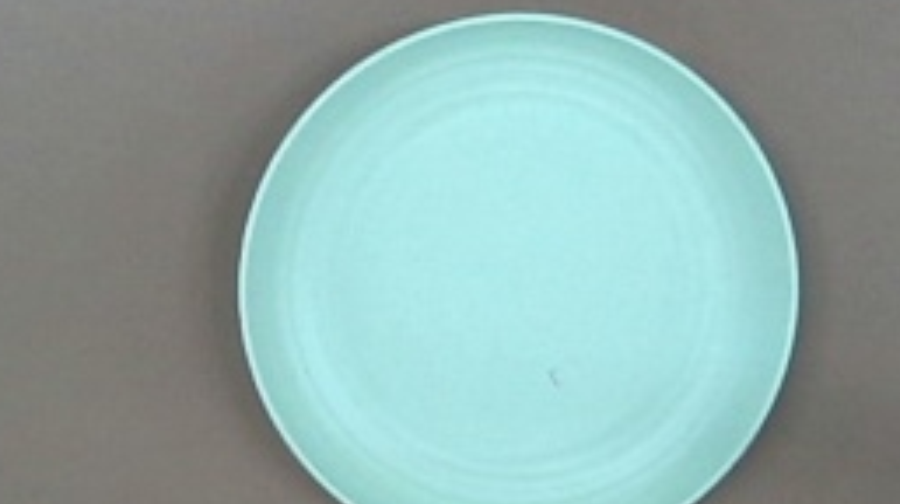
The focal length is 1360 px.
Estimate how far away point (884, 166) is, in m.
0.560
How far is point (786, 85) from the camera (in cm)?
55.8
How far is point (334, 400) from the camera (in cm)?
56.8
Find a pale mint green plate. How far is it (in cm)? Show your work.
Position in the image: (516, 250)
Edge pixels: (239, 288), (796, 288)
Size in pixels = 796 - 239 = 557 px
Real size: about 22.5 cm
Distance = focal length * real size / size in pixels = 1360 * 22.5 / 557 = 54.9 cm
